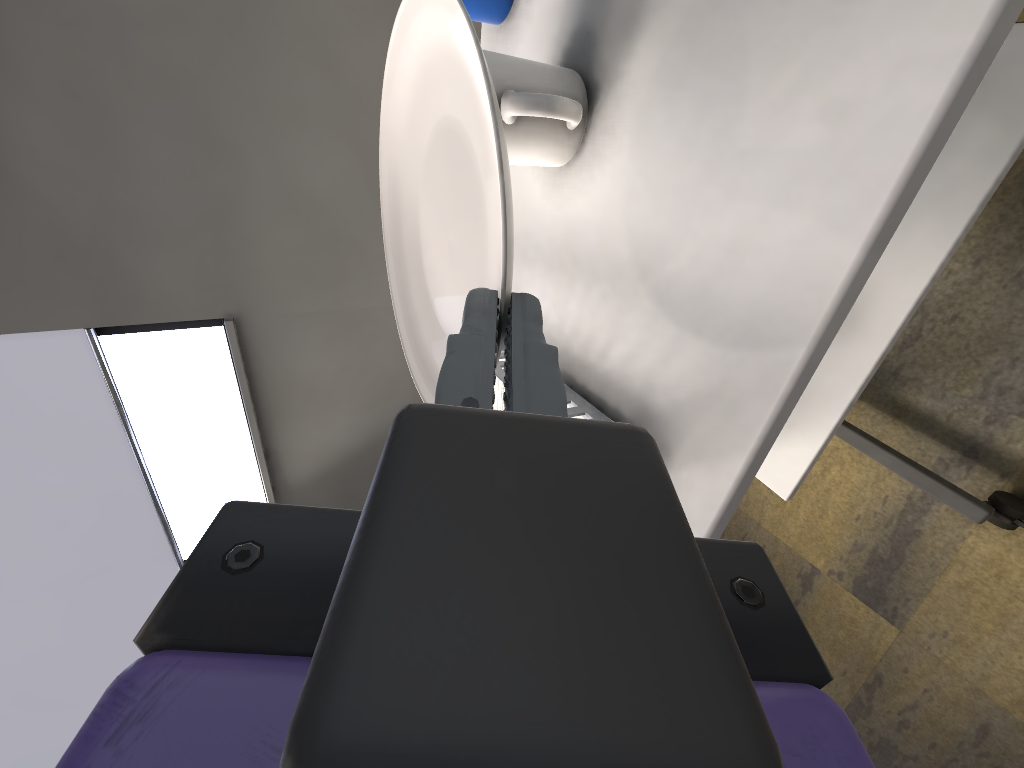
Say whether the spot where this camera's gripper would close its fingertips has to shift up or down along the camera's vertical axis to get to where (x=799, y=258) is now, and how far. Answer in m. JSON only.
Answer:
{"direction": "up", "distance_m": 0.040}

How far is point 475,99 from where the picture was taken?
6.52 inches

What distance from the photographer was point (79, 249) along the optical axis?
35.65 inches

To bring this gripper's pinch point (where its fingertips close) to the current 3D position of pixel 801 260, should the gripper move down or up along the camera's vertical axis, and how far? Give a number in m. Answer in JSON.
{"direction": "up", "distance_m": 0.039}

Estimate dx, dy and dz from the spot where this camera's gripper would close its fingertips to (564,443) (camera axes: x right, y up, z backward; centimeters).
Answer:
(1.0, -3.4, 11.8)

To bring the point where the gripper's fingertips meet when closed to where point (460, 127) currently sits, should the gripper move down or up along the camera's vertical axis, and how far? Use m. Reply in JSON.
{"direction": "up", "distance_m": 0.085}

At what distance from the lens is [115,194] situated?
0.895 meters

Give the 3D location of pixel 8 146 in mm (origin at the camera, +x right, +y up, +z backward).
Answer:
(-930, 439, -804)

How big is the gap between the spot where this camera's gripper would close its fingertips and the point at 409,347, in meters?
0.146

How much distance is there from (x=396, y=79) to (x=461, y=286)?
12.0 centimetres

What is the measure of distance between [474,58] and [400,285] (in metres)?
0.177

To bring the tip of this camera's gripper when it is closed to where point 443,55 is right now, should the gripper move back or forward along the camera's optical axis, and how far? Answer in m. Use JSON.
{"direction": "forward", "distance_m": 0.019}

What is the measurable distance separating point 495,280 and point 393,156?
0.154 meters

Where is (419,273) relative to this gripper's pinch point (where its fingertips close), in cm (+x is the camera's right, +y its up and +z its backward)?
(-5.7, 4.4, -11.7)

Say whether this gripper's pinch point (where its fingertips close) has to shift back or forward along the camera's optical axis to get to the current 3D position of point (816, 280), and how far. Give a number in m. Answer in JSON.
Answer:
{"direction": "forward", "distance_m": 0.063}

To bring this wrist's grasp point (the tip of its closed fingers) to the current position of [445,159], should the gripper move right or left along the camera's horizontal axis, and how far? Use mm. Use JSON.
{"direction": "left", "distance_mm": 29}

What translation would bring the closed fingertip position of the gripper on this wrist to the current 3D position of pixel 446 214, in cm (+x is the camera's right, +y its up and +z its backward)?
(-3.0, 6.0, -5.8)

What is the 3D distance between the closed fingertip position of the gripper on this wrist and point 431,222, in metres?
0.113

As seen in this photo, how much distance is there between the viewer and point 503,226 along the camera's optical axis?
13.7cm

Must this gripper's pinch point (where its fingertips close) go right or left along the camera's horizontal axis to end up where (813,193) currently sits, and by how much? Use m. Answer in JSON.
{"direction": "right", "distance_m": 0.159}
